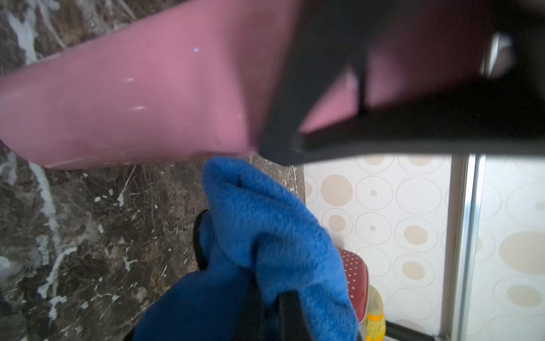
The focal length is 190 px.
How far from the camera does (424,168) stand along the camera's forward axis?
520 millimetres

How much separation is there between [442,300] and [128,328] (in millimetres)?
779

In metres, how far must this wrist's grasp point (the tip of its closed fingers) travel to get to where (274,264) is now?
0.022

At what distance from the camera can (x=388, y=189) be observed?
1.884ft

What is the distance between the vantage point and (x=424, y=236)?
55.3 centimetres

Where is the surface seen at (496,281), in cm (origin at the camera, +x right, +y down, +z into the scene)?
(58.8, 27.4, 49.6)

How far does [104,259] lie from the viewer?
0.166 meters

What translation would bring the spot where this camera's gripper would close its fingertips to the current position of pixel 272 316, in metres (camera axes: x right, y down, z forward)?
(0.000, -0.002, -0.027)

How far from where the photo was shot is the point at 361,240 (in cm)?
64.3

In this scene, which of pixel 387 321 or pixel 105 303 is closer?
pixel 105 303

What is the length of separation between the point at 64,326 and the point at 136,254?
0.196 ft

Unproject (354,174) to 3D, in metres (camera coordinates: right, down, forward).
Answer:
(0.265, 0.015, 0.611)

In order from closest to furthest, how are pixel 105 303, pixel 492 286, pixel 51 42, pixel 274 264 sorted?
pixel 274 264 → pixel 51 42 → pixel 105 303 → pixel 492 286

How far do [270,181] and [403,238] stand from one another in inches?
26.03

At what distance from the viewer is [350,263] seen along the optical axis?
0.528 meters

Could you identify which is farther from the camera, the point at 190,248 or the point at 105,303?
the point at 190,248

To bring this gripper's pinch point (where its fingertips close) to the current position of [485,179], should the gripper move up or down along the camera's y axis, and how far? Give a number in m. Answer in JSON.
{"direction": "up", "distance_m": 0.027}

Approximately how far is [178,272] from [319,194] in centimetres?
53.2

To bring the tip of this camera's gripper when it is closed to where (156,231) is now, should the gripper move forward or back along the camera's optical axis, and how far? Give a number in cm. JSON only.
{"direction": "forward", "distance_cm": 11.1}

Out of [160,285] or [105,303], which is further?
[160,285]

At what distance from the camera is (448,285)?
549 millimetres

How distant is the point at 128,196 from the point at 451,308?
2.702 feet

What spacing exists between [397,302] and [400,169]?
41.9 centimetres

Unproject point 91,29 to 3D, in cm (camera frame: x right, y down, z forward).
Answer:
(-14.9, -10.8, 15.7)

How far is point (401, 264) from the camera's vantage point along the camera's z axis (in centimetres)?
59.8

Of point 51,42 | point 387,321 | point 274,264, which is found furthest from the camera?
point 387,321

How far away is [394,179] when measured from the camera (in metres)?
0.560
